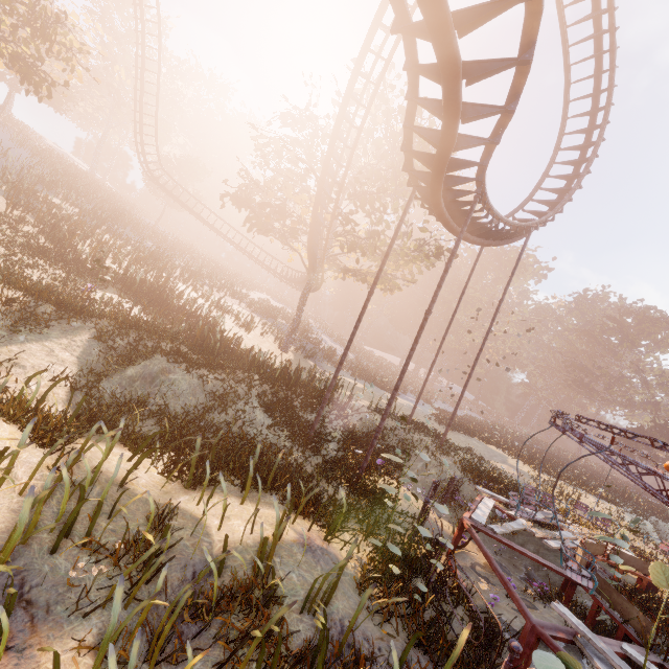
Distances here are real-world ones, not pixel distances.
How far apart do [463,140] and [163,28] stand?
220ft

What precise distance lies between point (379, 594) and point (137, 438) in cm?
618

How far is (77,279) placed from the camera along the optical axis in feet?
48.6

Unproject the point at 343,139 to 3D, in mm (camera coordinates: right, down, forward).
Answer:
(441, -9680, 16609)

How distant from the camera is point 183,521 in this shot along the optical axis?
5715mm

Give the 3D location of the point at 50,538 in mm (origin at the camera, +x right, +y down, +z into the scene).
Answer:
(-3530, 2542, 4160)

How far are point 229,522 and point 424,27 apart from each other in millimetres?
9190

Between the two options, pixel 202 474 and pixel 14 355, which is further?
pixel 14 355

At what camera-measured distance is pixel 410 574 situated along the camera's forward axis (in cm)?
713

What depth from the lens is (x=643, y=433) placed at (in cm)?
3931

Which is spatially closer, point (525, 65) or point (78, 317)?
point (525, 65)

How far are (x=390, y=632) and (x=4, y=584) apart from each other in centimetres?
515

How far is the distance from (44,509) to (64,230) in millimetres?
19357

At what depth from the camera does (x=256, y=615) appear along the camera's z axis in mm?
4199

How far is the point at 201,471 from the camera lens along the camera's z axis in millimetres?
7586

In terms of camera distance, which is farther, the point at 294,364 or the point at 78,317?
the point at 294,364

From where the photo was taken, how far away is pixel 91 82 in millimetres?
50125

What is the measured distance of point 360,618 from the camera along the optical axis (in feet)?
17.2

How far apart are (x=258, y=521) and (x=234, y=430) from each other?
13.3 ft

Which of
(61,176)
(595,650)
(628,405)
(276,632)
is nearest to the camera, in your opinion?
(276,632)

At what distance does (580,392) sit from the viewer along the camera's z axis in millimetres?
54781

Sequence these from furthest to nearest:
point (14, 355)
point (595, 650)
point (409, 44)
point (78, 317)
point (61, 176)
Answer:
point (61, 176) > point (78, 317) > point (14, 355) > point (409, 44) > point (595, 650)

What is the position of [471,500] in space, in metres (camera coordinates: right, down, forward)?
(4.89, 5.89, 11.90)
